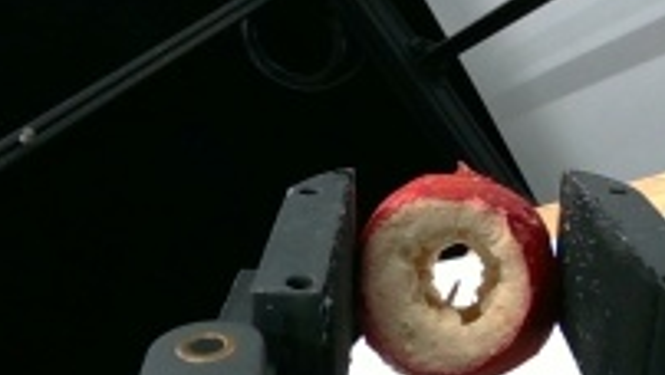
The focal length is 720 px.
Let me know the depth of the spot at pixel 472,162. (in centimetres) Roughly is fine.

162 cm.

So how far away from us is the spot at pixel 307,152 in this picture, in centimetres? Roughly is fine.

155 cm.

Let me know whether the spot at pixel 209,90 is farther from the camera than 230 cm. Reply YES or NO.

NO.

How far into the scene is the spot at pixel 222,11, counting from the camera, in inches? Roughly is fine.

59 in.

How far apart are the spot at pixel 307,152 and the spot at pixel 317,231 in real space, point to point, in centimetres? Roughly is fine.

147 cm.

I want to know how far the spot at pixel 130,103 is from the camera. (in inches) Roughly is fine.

54 in.

